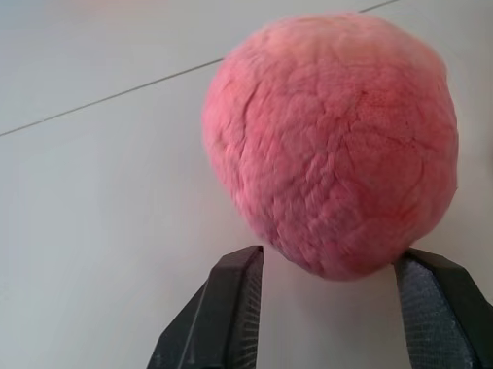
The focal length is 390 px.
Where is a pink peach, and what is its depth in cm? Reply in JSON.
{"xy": [332, 142], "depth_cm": 7.6}
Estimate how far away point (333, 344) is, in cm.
9.3
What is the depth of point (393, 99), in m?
0.079
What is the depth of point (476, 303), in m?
0.070
